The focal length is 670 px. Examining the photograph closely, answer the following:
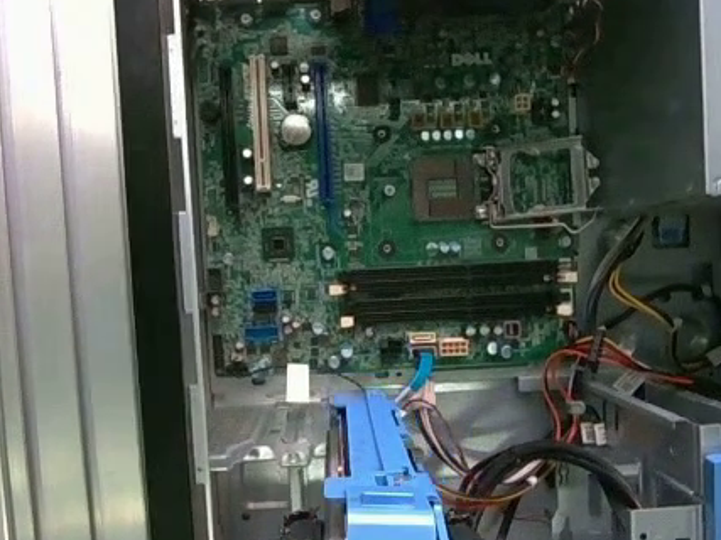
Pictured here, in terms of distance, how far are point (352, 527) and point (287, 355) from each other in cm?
31.7

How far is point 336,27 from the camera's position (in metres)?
0.441

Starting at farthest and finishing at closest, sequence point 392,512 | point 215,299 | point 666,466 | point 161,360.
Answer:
point 215,299
point 666,466
point 161,360
point 392,512

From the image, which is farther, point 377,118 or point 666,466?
point 377,118

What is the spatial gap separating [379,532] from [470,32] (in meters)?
0.386

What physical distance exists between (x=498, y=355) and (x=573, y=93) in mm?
179

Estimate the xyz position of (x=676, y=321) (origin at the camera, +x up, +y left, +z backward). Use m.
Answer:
(-0.031, -0.189, -0.406)

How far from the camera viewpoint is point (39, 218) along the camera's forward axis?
44.6cm

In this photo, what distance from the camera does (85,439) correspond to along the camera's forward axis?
1.471 feet

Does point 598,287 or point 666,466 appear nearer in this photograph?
point 666,466

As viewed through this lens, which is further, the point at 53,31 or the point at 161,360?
the point at 53,31

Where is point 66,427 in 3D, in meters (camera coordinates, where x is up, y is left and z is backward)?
(-0.109, 0.203, -0.447)

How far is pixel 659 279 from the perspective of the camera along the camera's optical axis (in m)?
0.463

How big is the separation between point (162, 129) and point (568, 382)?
30.7 cm

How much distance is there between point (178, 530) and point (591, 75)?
35.8 centimetres

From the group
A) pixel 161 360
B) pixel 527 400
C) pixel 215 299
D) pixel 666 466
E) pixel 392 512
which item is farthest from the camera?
pixel 527 400

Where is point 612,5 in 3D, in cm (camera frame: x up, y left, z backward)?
(15.2, -14.5, -39.7)

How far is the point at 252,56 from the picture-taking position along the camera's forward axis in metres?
0.427

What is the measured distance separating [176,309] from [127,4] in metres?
0.130

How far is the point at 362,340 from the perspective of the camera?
440mm

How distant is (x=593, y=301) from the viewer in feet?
1.449

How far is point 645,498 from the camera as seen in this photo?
35.8 cm

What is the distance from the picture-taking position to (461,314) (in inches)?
17.34
